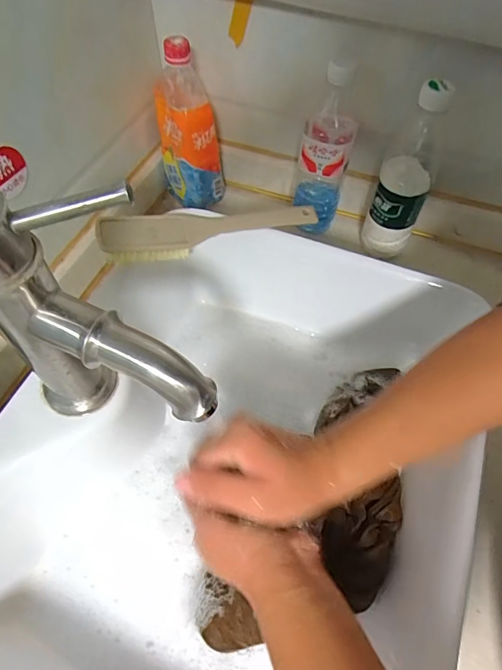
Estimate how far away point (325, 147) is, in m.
0.520
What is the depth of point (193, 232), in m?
0.419
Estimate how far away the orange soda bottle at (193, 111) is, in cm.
57.0
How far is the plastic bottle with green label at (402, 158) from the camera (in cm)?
52.2
